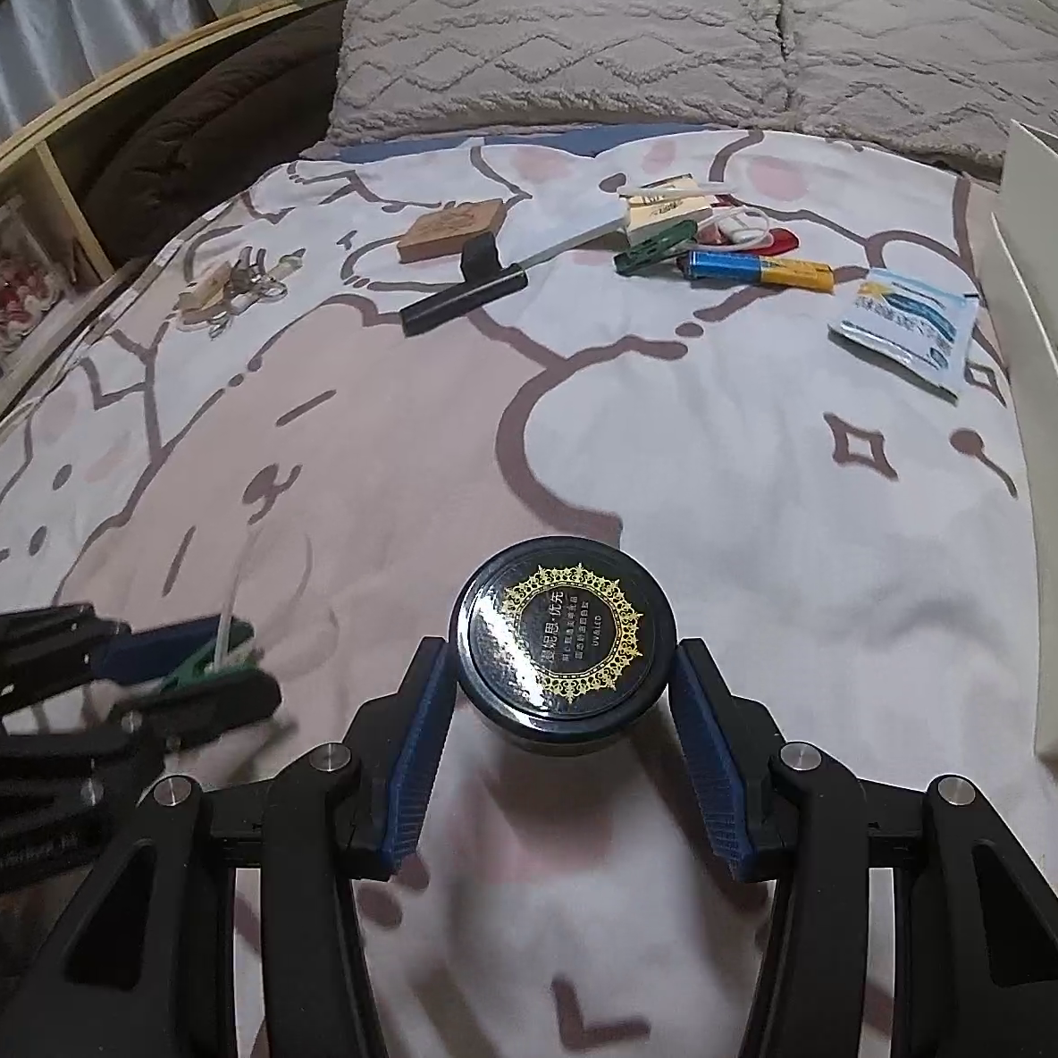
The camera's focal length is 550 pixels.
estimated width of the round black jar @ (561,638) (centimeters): 4.7
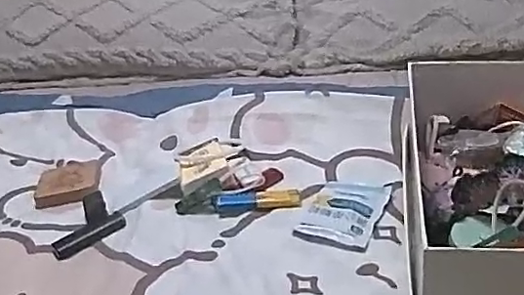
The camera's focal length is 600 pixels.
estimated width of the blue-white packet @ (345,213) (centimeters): 6.9
